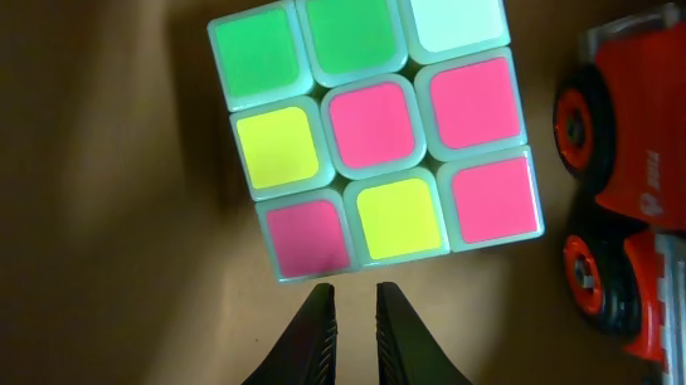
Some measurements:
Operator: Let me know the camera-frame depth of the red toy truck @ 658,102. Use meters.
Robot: 0.099 m
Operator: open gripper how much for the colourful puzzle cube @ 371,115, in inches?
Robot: 0.8 in
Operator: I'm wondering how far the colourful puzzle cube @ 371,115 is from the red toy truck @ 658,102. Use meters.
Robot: 0.072 m
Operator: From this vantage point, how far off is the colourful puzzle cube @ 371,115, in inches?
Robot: 3.3 in
